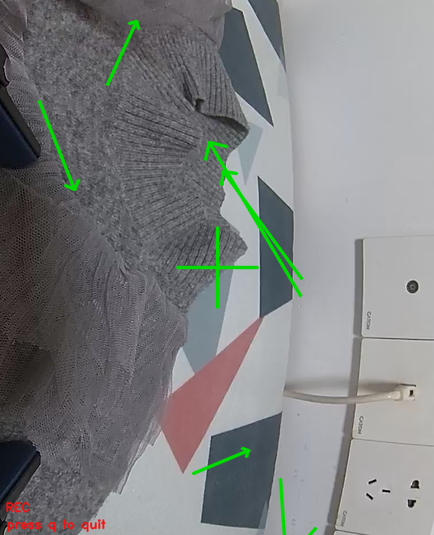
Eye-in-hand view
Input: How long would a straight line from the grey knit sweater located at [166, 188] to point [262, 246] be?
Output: 13 cm
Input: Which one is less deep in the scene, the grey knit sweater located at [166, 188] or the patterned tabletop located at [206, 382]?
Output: the grey knit sweater
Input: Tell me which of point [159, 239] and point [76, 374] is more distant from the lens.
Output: point [159, 239]
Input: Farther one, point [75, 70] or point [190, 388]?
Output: point [190, 388]
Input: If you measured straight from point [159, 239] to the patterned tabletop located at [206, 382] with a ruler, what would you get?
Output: 10 cm
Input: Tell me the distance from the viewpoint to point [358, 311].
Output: 36 cm
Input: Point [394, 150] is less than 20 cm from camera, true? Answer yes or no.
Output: no
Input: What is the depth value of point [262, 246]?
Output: 33 cm
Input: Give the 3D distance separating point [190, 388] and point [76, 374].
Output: 10 cm
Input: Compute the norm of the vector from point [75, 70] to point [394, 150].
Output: 30 cm
